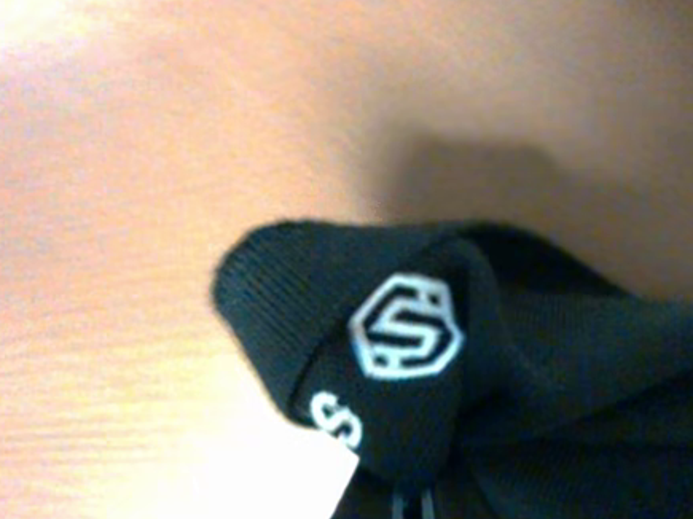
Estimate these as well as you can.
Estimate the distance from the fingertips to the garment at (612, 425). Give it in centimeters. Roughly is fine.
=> 5 cm
